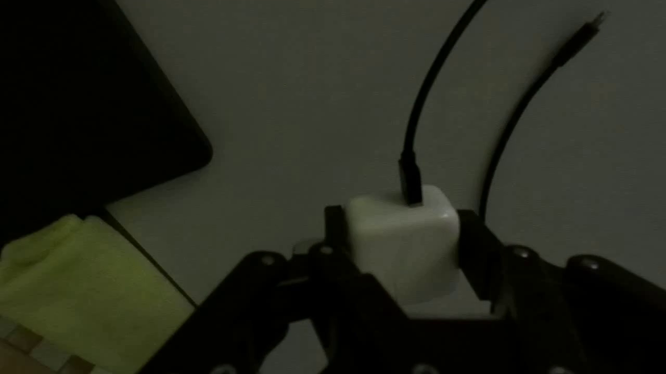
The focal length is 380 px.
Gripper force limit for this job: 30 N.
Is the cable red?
No, it's black.
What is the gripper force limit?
The gripper force limit is 30 N.
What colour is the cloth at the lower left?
Yellow-green.
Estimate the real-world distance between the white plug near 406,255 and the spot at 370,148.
9.2 cm
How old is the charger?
I can't tell its age from a photo.
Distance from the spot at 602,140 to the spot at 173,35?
23.7 cm
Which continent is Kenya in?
Kenya is in Africa.
